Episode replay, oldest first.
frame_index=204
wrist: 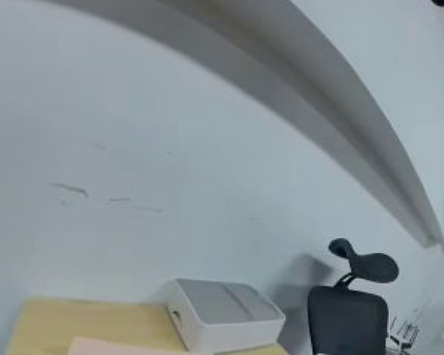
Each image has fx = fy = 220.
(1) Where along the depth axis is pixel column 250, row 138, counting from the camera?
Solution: around 63.5 cm
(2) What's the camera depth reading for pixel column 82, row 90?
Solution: around 45.6 cm
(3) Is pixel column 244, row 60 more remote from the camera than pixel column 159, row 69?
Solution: yes
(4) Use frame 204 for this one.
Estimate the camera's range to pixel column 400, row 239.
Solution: around 125.0 cm
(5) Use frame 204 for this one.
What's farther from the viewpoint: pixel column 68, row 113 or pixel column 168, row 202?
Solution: pixel column 168, row 202
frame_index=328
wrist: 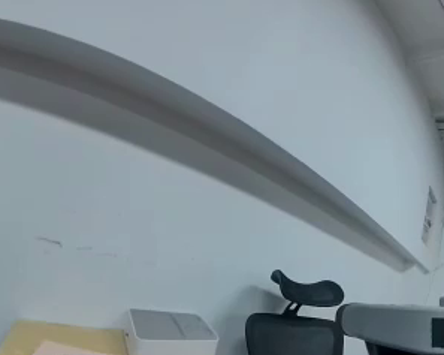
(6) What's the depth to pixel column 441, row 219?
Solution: around 218.7 cm
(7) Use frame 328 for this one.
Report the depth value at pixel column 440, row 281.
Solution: around 191.8 cm
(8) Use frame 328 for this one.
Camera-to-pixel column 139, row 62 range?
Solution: around 61.6 cm
